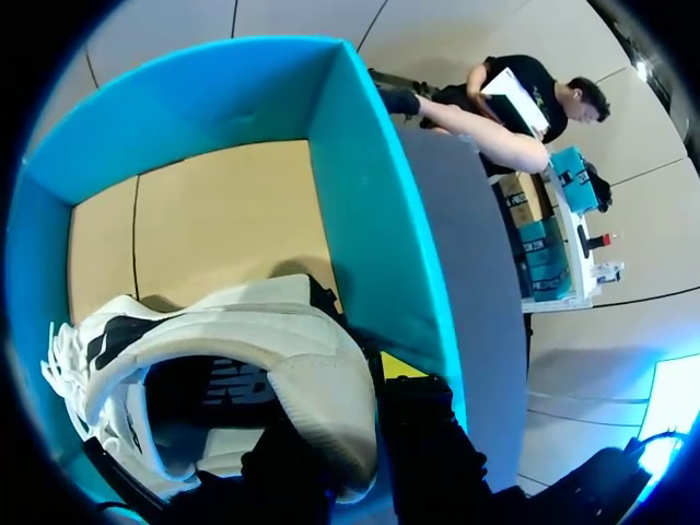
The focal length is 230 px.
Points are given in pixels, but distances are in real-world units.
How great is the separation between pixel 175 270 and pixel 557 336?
1915 mm

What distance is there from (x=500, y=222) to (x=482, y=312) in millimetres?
169

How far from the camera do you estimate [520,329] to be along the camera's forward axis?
33.4 cm

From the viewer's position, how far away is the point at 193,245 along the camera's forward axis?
17.2 cm

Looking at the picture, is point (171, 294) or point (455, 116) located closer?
point (171, 294)

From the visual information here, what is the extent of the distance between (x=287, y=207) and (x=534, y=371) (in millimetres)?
1950

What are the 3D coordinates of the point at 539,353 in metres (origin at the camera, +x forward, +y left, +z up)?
(1.283, -1.318, -0.640)

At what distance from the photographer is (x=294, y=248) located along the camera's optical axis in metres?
0.211

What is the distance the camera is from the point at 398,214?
0.360ft

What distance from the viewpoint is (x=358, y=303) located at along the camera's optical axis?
18.4 cm

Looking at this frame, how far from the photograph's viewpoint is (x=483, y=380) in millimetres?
284

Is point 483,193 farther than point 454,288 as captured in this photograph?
Yes

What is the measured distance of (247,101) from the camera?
142 millimetres

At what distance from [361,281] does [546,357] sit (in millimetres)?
1829

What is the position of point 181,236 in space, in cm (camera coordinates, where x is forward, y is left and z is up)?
(16.7, 17.6, 3.1)

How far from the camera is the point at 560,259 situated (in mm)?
954

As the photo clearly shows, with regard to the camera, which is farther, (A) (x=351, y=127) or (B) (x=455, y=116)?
(B) (x=455, y=116)

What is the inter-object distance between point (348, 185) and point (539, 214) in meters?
1.210

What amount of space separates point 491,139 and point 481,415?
2.401ft

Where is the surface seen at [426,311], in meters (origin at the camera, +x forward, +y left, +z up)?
(0.105, -0.029, -0.020)

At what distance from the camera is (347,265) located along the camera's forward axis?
18.9 cm

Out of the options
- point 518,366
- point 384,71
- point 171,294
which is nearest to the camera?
point 171,294

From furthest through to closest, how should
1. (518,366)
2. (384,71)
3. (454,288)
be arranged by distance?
(384,71)
(518,366)
(454,288)
